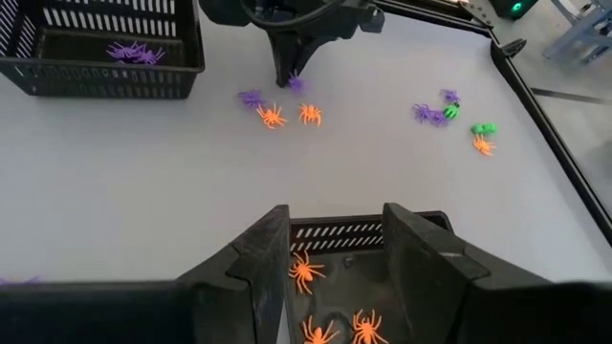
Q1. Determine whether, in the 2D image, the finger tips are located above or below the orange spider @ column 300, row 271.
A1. Above.

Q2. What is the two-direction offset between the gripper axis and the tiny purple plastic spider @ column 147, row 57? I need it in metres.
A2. Left: 0.173 m / up: 0.053 m.

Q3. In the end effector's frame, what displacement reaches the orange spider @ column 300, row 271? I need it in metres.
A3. Left: 0.017 m / down: 0.107 m / forward: 0.109 m.

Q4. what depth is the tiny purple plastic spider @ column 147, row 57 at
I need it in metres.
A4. 0.313 m.

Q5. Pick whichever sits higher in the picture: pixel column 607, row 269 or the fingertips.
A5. The fingertips.

